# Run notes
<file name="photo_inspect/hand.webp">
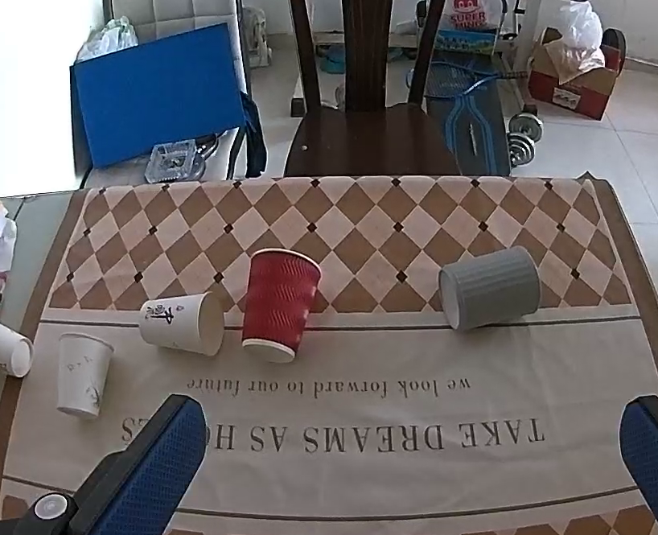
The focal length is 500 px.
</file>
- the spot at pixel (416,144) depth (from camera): 1324 millimeters.
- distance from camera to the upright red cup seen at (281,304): 549 millimeters.
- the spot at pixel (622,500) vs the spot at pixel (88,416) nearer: The spot at pixel (622,500).
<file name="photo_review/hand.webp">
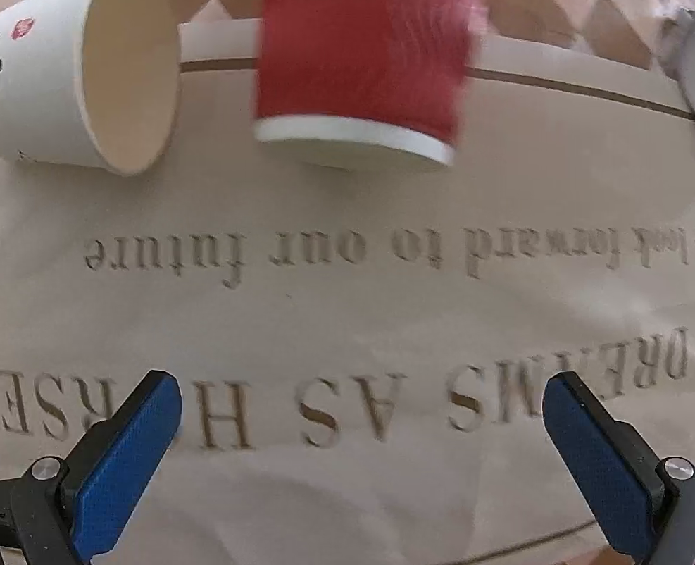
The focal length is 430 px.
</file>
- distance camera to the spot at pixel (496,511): 176 millimeters.
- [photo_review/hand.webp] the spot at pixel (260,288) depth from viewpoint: 160 millimeters.
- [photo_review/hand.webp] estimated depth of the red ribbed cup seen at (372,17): 97 millimeters.
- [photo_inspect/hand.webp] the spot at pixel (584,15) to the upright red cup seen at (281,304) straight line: 1940 millimeters.
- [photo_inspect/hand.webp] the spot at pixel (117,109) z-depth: 1187 millimeters.
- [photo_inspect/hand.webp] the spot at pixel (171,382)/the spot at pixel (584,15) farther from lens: The spot at pixel (584,15).
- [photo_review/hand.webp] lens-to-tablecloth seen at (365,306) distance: 165 millimeters.
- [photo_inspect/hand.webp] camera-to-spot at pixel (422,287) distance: 631 millimeters.
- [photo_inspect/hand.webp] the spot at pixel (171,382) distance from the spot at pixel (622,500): 543 millimeters.
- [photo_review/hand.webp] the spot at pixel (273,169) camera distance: 160 millimeters.
